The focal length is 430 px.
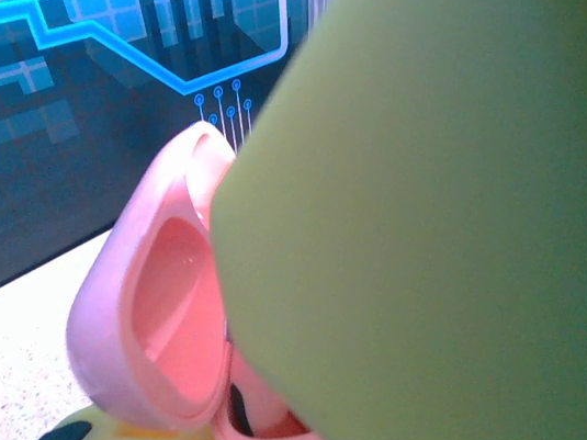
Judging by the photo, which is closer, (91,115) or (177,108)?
(91,115)

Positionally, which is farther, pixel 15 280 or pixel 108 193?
pixel 108 193

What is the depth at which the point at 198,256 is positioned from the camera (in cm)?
6.6

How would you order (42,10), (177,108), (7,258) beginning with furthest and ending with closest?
1. (177,108)
2. (7,258)
3. (42,10)

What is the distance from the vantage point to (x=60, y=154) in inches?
20.12

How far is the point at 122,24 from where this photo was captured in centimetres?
50.5

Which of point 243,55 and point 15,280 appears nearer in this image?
point 15,280

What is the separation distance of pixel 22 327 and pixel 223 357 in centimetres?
50.7

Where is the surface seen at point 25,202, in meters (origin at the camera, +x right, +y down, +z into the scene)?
(-0.321, -0.021, 0.502)

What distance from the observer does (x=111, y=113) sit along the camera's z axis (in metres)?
0.54

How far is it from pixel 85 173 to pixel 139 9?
0.711 feet

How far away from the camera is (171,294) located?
0.06 meters

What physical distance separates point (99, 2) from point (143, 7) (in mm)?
55

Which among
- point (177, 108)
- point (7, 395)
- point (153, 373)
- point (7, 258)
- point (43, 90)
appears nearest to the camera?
point (153, 373)

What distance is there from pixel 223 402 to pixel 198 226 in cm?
2.6

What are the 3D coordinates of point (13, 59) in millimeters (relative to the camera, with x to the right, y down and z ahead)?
(-294, -168, 437)

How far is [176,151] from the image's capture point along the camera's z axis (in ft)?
0.23

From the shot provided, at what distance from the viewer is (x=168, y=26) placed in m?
0.55

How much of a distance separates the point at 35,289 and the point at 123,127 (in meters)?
0.23

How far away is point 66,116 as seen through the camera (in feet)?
1.64

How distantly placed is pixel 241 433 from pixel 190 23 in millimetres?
607

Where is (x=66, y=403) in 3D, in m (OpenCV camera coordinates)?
(-0.214, 0.172, 0.395)

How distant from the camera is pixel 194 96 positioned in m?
0.62
